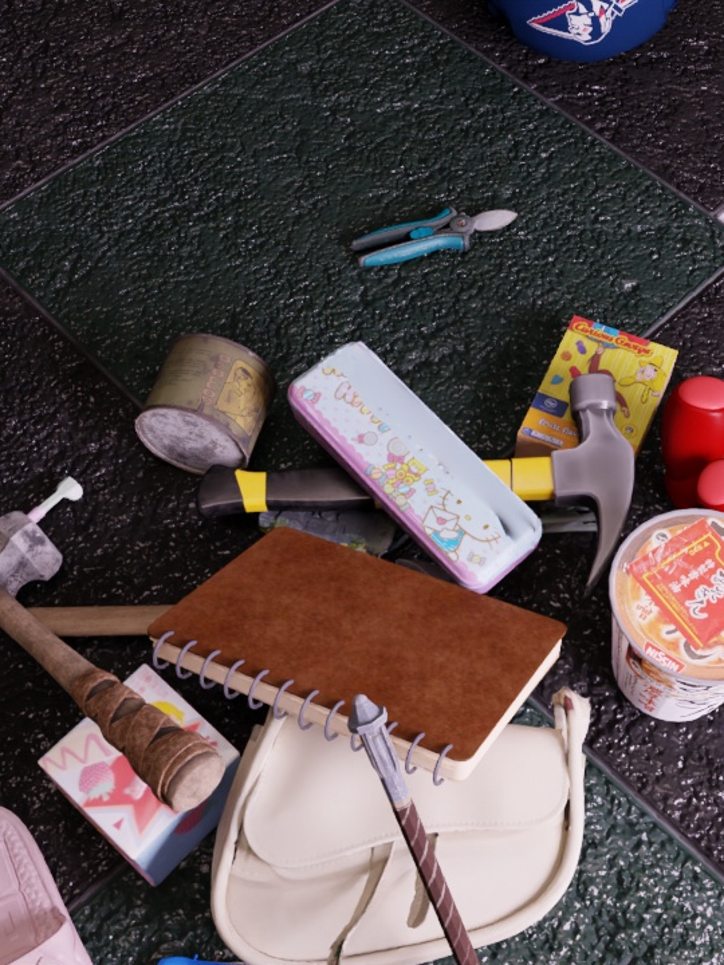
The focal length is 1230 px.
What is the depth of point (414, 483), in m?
0.864
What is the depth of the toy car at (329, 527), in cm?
92.9
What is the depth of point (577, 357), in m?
0.958
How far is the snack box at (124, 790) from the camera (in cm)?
80.7
